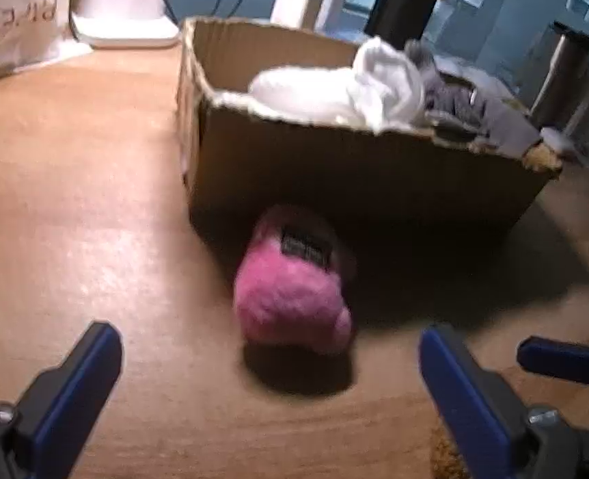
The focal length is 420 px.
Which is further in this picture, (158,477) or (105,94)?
(105,94)

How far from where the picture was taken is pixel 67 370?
8.5 cm

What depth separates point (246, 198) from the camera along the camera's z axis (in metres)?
0.208

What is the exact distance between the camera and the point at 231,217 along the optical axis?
217 millimetres

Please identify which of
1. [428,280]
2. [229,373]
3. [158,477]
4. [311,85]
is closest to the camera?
[158,477]

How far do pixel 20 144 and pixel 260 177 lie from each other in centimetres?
14.5

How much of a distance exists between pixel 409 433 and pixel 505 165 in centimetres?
16.8

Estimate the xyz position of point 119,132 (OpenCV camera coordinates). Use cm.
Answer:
(-10.9, -6.7, 24.0)

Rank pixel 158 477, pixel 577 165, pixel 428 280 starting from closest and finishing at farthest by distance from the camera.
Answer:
1. pixel 158 477
2. pixel 428 280
3. pixel 577 165

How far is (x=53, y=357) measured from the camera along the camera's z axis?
0.132 meters

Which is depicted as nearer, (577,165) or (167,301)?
(167,301)

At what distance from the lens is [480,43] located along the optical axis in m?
2.077

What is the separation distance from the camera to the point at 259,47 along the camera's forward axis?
0.269 m

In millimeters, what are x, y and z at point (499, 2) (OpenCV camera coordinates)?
(1173, -1293, 1864)

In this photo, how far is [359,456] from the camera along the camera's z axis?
0.481 feet

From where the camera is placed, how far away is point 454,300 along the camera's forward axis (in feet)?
0.751

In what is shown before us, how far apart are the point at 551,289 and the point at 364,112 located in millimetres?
203

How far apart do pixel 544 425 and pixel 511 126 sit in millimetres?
242

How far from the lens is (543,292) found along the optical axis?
0.264m

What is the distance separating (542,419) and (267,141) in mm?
149

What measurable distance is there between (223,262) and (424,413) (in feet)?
0.383

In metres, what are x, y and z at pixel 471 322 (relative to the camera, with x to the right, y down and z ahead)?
(0.101, 0.048, 0.220)

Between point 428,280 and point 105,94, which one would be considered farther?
point 105,94
